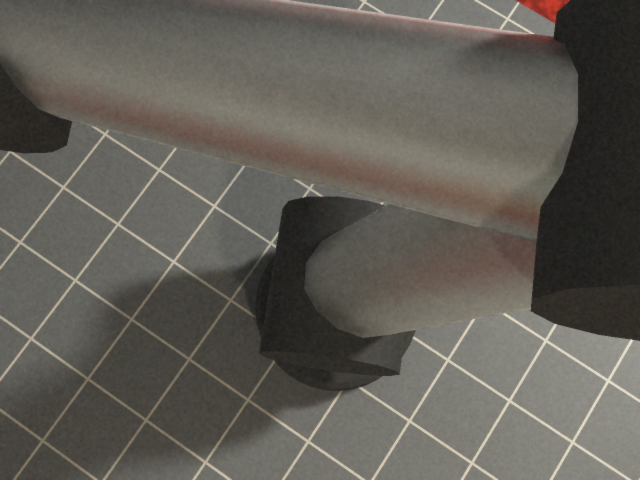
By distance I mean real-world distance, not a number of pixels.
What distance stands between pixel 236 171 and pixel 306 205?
161 mm

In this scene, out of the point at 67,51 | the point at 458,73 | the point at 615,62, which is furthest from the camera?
the point at 67,51

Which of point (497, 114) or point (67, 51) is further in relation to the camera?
point (67, 51)

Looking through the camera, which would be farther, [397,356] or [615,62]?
[397,356]

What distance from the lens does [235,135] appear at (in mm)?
330

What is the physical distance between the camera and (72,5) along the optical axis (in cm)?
36.9

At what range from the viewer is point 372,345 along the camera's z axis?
513 millimetres

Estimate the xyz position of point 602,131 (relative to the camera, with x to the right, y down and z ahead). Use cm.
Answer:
(8.4, -3.2, 24.8)

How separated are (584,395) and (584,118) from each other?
0.43 m

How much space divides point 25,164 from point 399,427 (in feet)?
1.21

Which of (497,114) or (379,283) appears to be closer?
(497,114)

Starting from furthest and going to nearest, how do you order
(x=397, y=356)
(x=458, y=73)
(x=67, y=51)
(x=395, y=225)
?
(x=397, y=356)
(x=395, y=225)
(x=67, y=51)
(x=458, y=73)

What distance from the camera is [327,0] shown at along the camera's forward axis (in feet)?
2.36

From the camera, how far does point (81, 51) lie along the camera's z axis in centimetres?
36.1

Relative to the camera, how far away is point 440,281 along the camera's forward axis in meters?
0.37

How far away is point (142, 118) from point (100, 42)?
37 millimetres

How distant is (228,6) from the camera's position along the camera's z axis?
0.34 meters

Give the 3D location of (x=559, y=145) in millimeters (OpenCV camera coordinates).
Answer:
(75, -30, 260)

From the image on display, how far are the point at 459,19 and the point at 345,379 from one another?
0.33 metres

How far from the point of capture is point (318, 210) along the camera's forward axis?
0.53 meters

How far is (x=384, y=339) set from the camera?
51.9 centimetres

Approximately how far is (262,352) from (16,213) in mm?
265

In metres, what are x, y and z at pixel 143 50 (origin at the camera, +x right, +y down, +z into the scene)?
(-0.073, -0.078, 0.343)
